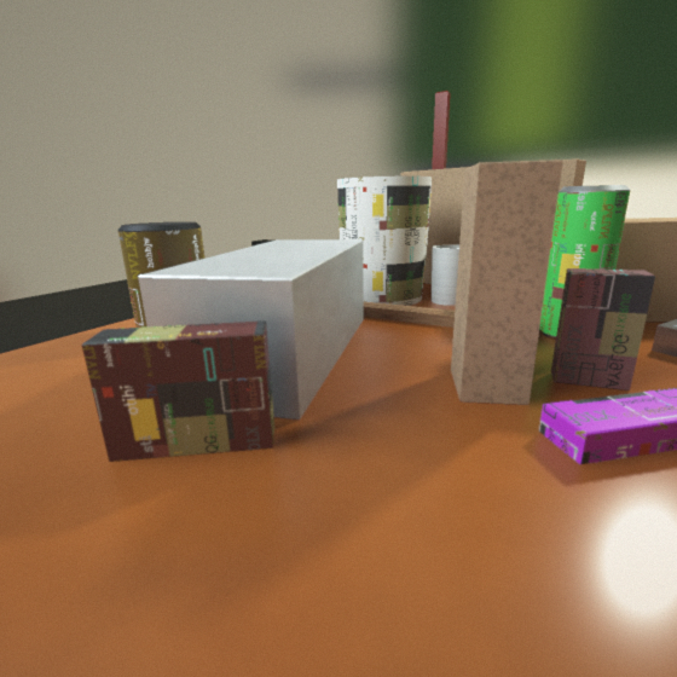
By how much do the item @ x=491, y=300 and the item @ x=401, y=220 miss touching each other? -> ~19.5 centimeters
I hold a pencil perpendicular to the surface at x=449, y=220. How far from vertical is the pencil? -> ~90°
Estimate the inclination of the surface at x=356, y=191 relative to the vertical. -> ~1°
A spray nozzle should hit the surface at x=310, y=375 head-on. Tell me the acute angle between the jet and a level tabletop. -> ~0°
